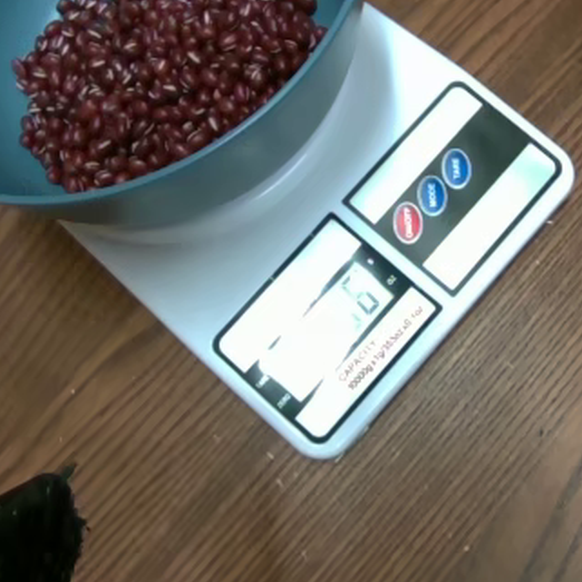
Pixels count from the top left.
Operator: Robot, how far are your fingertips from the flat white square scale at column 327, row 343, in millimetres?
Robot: 124
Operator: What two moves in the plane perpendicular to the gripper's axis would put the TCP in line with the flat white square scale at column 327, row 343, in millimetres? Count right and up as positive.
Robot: [-14, -37]
